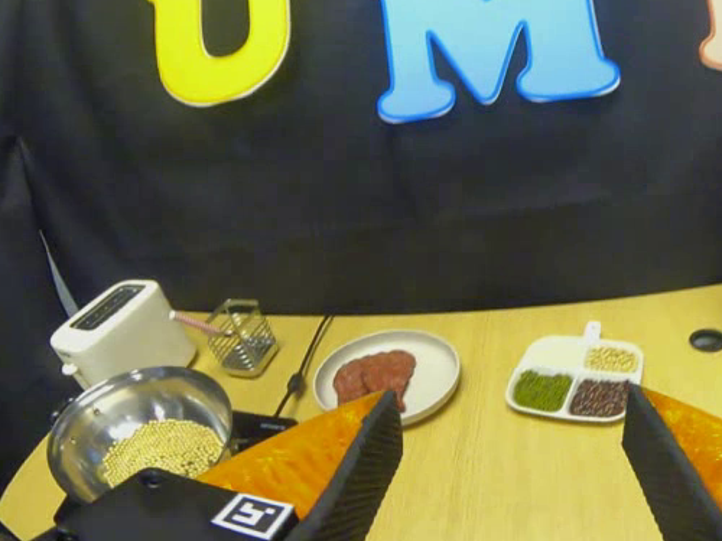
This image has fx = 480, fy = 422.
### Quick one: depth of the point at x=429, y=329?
74.1 cm

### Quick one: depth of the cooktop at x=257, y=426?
52.8 cm

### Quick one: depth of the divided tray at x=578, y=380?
51.5 cm

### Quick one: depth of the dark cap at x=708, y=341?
49.7 cm

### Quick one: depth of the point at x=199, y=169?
81.2 cm

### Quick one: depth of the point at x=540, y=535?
35.3 cm

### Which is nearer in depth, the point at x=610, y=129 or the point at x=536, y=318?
the point at x=610, y=129

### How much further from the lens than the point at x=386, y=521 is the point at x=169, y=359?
30.9 cm

